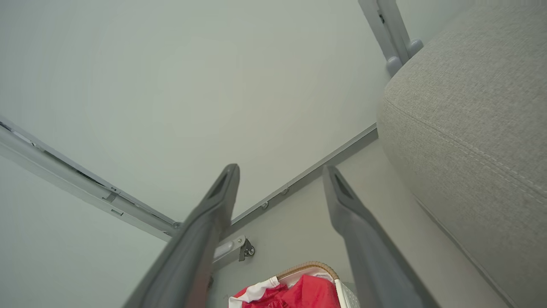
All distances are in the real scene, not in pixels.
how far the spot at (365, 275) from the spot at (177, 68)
About 625 mm.
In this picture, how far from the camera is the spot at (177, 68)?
About 554 mm.
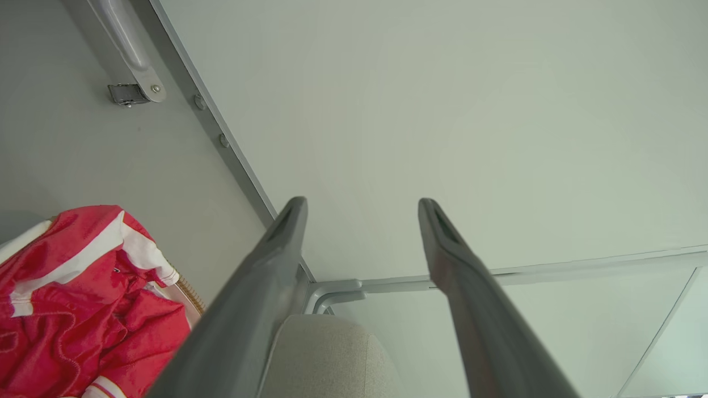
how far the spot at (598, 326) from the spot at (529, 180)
About 708 mm.
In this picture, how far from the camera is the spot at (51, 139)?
About 381 mm.
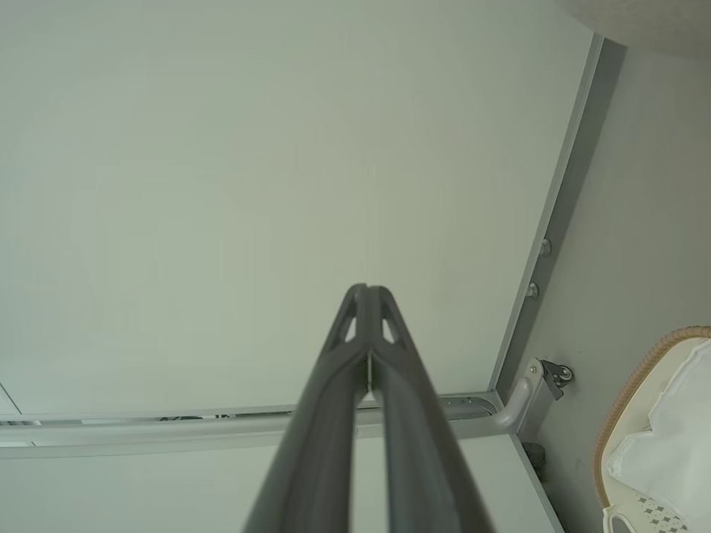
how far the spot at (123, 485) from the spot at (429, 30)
About 959 mm.
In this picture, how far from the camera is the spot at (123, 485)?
About 682 mm.
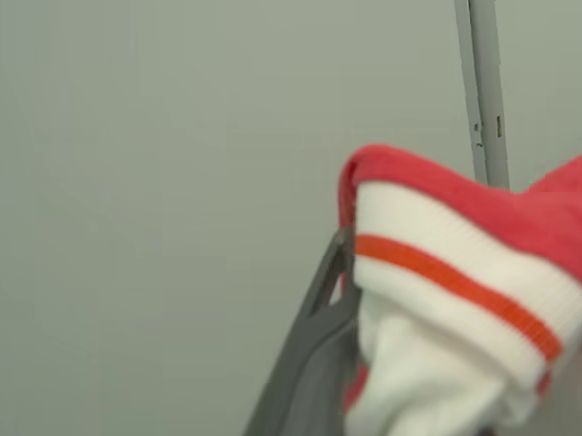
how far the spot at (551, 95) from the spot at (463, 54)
About 227 mm.
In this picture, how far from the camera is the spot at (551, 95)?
About 773 mm.
